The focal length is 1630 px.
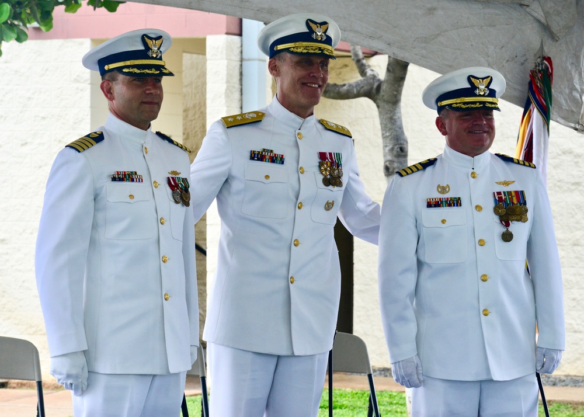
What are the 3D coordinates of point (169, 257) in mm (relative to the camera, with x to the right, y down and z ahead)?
(-423, 170, 5624)

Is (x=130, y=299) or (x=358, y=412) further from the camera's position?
(x=358, y=412)

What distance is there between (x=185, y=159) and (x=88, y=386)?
1162mm

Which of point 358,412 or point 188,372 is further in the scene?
point 358,412

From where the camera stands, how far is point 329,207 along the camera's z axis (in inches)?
259

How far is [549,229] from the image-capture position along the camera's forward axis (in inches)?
254

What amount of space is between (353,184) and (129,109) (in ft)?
5.31

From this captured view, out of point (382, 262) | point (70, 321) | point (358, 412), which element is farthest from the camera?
point (358, 412)

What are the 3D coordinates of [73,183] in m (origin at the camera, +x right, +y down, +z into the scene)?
(-0.71, -0.08, 5.31)

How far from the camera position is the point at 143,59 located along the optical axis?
18.5 feet

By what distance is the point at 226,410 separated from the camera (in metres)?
6.18

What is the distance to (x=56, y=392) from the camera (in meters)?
13.8

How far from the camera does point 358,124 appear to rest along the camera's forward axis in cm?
1556

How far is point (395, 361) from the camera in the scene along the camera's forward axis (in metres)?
6.19

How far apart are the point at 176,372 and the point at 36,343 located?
895 cm

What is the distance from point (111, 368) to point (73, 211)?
20.7 inches

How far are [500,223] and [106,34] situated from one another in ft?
27.5

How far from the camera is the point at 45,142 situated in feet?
47.2

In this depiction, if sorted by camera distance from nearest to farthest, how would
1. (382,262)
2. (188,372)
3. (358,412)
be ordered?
(382,262) → (188,372) → (358,412)

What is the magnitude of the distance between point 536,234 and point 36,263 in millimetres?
2112

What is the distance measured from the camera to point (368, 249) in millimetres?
15462

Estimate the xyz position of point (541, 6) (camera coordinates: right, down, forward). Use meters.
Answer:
(1.10, -0.89, 7.19)
